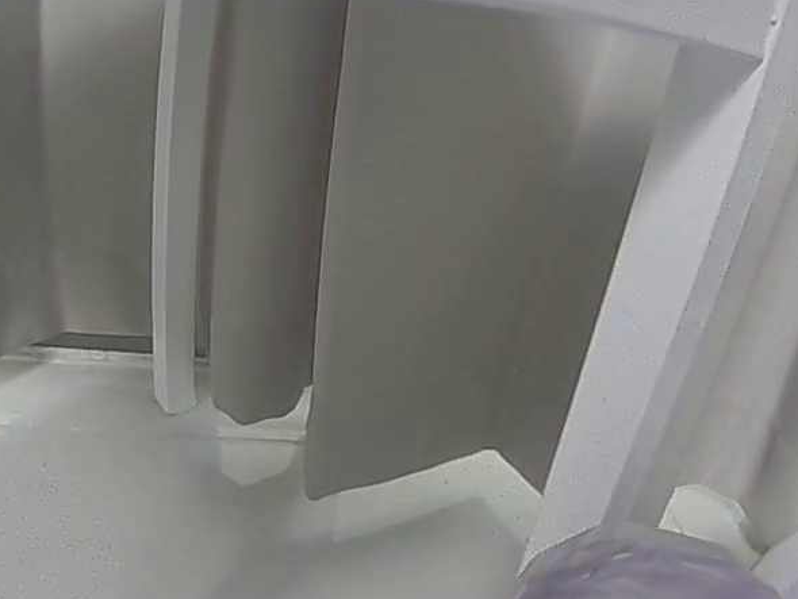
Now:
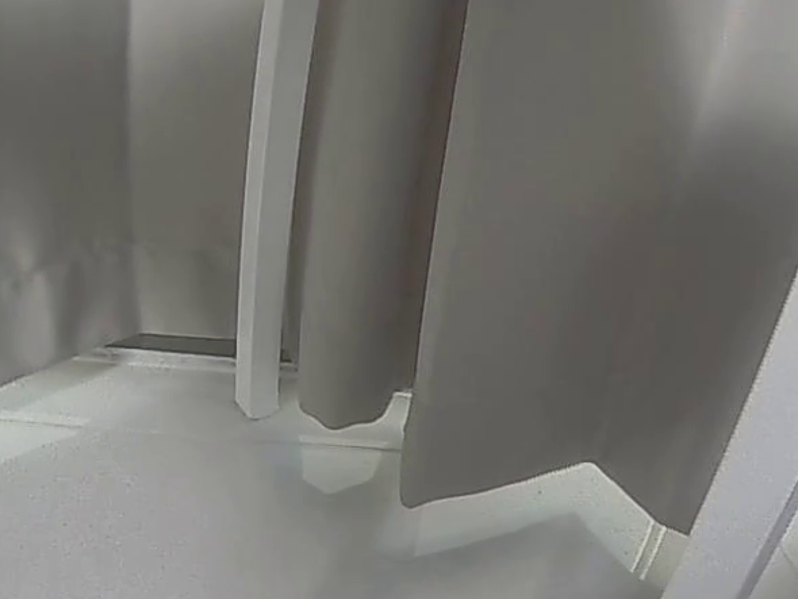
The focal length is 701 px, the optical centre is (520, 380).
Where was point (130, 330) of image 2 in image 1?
[53, 329]
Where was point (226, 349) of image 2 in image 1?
[144, 347]
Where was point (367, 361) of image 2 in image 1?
[272, 361]
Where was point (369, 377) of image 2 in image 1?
[275, 376]
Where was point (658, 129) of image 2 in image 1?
[541, 135]
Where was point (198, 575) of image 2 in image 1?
[115, 568]
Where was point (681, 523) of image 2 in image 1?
hidden
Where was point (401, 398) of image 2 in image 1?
[307, 394]
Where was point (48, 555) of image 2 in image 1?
out of view
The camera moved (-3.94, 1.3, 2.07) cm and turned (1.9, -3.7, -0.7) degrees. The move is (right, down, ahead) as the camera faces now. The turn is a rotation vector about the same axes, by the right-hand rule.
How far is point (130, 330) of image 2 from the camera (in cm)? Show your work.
Same point in image 1: (53, 329)
Lens distortion: too large to triangulate
Depth ≈ 51.7 cm
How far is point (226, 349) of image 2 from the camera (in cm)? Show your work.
Same point in image 1: (144, 347)
Lens distortion: too large to triangulate
Depth ≈ 55.0 cm
